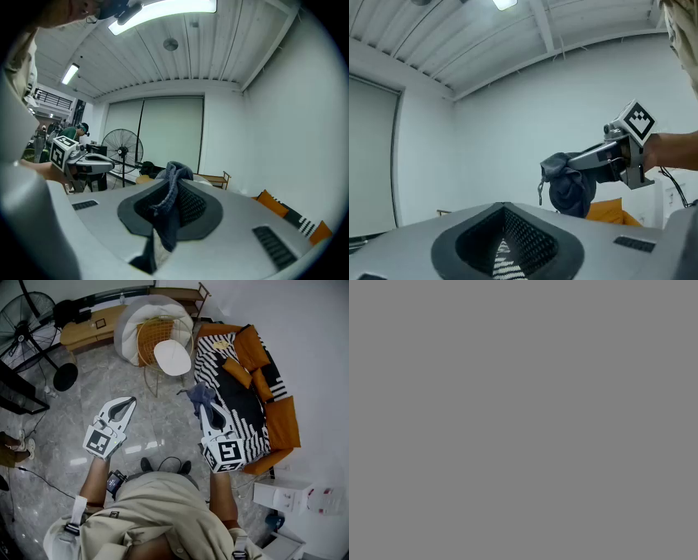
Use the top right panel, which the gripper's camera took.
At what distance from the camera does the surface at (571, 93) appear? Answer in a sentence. From the lens, the surface at (571, 93) is about 1.62 meters away.
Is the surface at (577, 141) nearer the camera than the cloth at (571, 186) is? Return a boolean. False
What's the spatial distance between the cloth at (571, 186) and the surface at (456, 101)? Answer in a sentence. The distance from the cloth at (571, 186) to the surface at (456, 101) is 2.62 meters.
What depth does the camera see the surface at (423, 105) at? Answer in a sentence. The surface at (423, 105) appears at a camera distance of 1.53 meters.
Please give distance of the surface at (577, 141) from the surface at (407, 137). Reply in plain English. Straight-line distance, the surface at (577, 141) to the surface at (407, 137): 2.22 meters.
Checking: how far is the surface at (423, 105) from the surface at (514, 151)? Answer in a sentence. The actual distance between the surface at (423, 105) and the surface at (514, 151) is close to 1.62 meters.
